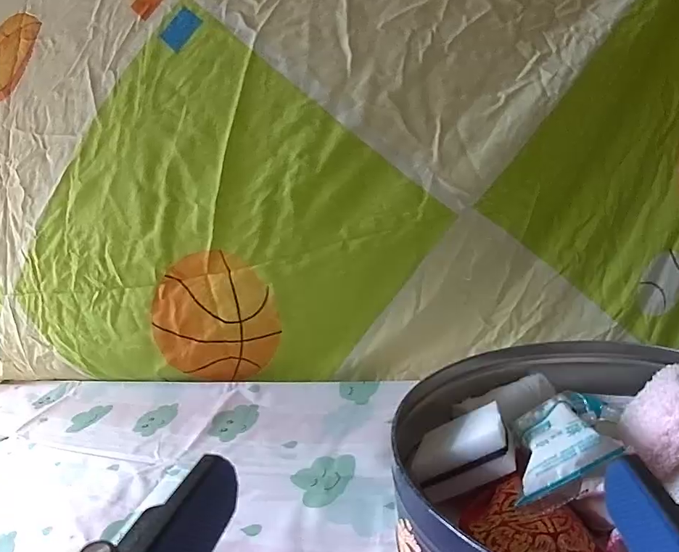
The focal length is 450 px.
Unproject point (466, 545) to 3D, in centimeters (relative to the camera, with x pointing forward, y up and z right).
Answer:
(13.2, -9.6, 4.2)

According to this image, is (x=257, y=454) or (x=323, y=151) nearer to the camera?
(x=257, y=454)

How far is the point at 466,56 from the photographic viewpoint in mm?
345

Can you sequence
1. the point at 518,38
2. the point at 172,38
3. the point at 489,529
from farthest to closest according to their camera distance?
the point at 172,38 → the point at 518,38 → the point at 489,529

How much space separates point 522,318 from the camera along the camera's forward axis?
41.1 cm

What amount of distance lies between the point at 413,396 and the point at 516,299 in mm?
197

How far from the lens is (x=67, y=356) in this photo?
1.600ft

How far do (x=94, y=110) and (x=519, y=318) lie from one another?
1.636ft

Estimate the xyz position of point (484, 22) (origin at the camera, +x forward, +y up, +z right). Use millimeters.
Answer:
(336, 231, 116)

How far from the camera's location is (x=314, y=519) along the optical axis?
24.8cm

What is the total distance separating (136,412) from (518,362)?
388 mm

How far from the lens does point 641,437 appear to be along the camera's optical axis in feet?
0.618

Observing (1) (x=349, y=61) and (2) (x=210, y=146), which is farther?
(2) (x=210, y=146)

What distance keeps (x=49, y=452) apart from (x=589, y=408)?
47.5cm

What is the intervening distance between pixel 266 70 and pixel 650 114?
369 mm

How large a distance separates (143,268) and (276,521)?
29.2cm

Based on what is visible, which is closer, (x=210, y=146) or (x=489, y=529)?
(x=489, y=529)

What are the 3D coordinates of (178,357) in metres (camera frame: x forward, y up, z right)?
(0.459, -0.083, -0.179)

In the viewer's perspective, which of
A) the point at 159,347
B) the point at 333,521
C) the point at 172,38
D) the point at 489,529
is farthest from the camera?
the point at 159,347

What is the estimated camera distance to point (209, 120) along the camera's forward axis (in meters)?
0.389

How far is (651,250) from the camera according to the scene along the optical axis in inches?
14.27

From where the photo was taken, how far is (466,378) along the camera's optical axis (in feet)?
1.026

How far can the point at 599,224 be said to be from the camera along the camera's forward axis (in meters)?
0.376
